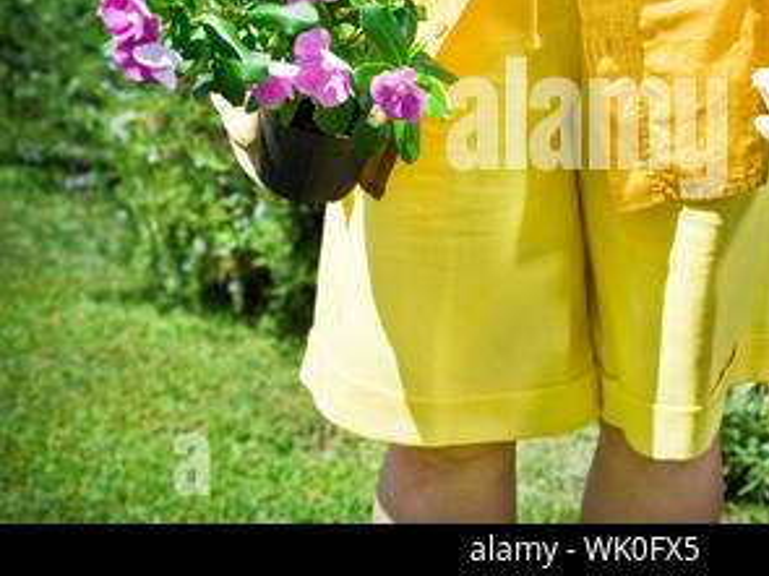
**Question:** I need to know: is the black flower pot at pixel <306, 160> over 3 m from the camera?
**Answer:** no

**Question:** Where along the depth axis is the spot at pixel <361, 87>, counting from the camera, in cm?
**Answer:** Estimated at 122.3 cm.

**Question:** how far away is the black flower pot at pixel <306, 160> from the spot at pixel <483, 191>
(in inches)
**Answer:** They're about 6.0 in apart.

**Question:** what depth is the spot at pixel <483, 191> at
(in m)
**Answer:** The camera is 1.360 m from the spot at pixel <483, 191>.

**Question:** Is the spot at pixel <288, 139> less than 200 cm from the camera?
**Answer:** yes

